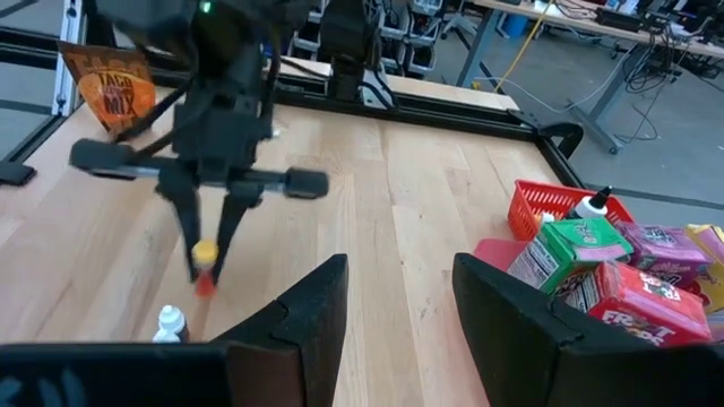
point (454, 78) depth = 284.5 cm
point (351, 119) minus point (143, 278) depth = 27.3 cm
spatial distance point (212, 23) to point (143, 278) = 23.0 cm
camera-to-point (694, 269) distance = 32.1 cm
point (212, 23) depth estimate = 23.7 cm
